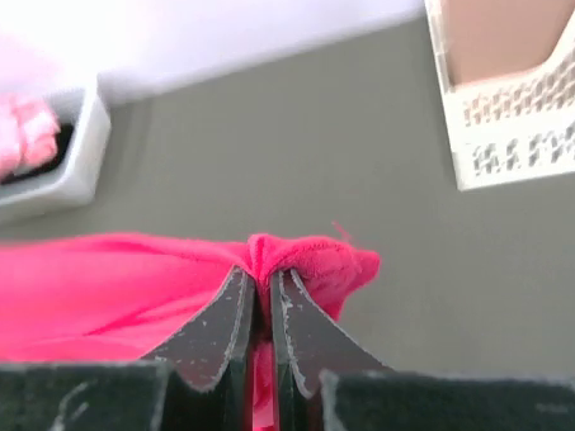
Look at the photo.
Q: distance between the red cloth near x=37, y=295 and point x=84, y=337, in centimetres? No need to be exact. Spell it out.
Answer: two centimetres
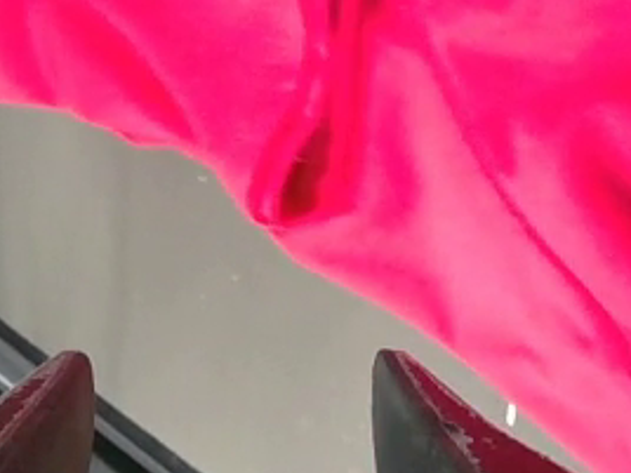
Q: distance between point x=116, y=311 and point x=596, y=116, in centimetres? No need to be exact. Spell it out.
Answer: twenty-five centimetres
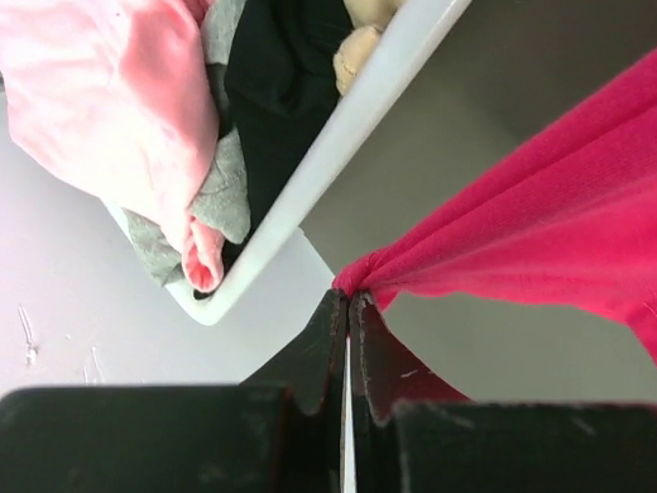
Q: distance between point x=99, y=479 and the white basket near x=365, y=97, in centimetres? No need to be exact. Spell it out.
Answer: twelve centimetres
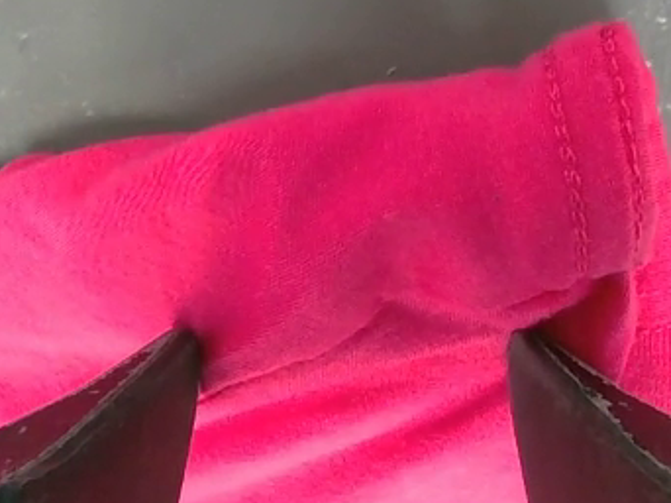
Q: distance between the shirt near x=336, y=234 and point x=644, y=458, in centimetres? No need to be exact. Spell it out.
Answer: six centimetres
